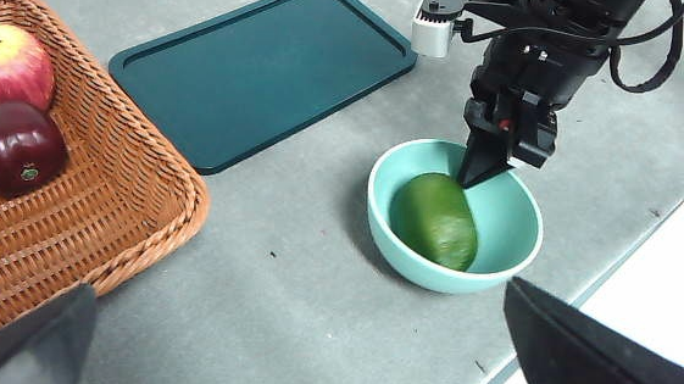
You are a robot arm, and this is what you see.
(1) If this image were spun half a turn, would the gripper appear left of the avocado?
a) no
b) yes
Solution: a)
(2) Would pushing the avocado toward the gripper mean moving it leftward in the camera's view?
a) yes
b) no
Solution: a)
